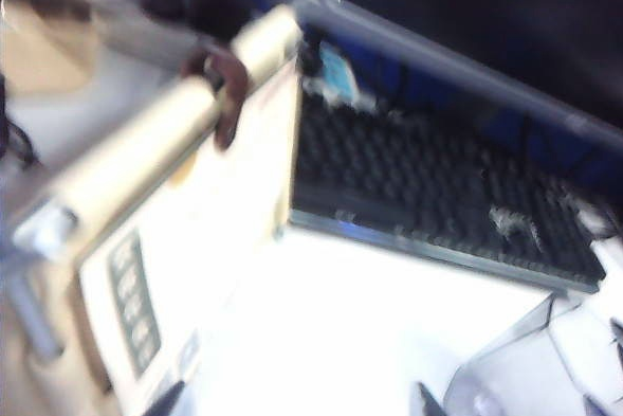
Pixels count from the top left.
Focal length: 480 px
Where does the plastic cup at (528, 390) sit relative to the end effector, in its frame, along all three axes?
=> Right 11.2 cm, down 15.1 cm, forward 12.4 cm
How much approach distance remains between the fingertips and the calendar at (200, 227)?
=> 9.2 cm
Relative to my fingertips, how far to the side is the calendar at (200, 227)?
=> Left 4.8 cm
